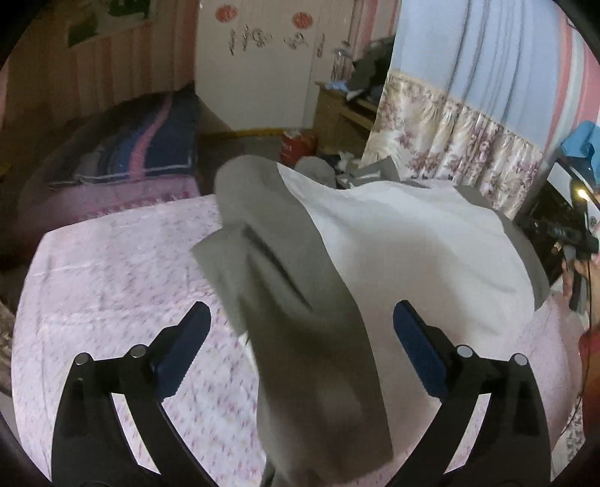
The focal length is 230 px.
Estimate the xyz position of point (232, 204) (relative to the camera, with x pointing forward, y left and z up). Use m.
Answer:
(0.245, 0.074, 0.039)

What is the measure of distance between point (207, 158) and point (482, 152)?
6.629 ft

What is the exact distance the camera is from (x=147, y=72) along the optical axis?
1.703m

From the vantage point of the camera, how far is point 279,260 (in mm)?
205

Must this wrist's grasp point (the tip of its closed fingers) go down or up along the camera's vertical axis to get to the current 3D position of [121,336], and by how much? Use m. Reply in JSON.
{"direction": "down", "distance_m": 0.069}

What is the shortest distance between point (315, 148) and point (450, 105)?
1637 millimetres

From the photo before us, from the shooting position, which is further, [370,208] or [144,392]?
[370,208]

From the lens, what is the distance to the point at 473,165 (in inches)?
21.68

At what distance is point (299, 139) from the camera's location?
1.826 metres

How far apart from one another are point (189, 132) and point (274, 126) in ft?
4.891

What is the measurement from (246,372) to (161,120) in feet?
5.171

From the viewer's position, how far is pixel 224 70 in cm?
170.1

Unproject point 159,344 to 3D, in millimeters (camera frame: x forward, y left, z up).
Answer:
(67, 51, -38)

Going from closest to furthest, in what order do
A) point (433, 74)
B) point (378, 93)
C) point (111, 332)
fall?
1. point (111, 332)
2. point (433, 74)
3. point (378, 93)

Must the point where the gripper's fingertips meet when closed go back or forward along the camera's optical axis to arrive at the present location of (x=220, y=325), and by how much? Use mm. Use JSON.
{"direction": "forward", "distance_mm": 83}

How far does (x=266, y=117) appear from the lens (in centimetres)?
222.4

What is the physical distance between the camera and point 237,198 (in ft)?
0.804

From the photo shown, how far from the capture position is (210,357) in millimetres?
188

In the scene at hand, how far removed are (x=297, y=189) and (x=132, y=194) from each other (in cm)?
106.7

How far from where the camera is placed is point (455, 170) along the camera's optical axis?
0.552m

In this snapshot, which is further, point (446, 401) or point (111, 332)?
point (111, 332)

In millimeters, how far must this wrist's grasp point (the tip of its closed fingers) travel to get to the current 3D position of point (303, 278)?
65

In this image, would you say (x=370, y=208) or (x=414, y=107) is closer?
(x=370, y=208)

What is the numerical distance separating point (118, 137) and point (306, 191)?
1419 millimetres

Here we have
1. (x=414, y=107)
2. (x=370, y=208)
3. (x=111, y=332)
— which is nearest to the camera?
(x=111, y=332)

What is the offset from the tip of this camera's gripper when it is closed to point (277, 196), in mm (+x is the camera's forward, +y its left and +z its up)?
(111, 24, 81)

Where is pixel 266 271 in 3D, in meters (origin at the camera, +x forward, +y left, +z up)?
(0.197, 0.029, -0.027)
